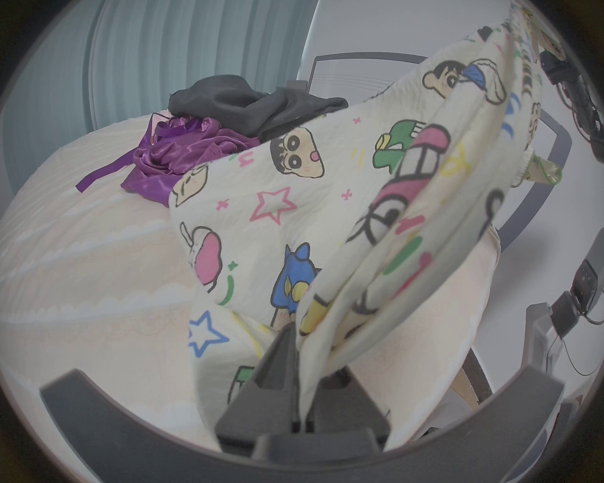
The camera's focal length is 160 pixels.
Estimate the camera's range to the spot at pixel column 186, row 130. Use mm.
196 mm or so.
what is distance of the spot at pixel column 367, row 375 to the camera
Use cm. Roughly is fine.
The camera is 8 cm from the spot at pixel column 367, row 375.
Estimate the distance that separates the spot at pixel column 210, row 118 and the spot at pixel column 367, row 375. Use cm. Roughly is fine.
roughly 35 cm
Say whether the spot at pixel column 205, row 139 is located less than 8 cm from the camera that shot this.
no
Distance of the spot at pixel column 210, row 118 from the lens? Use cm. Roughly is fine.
About 19 cm from the camera.
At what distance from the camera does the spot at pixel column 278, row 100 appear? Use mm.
Its depth is about 218 mm.
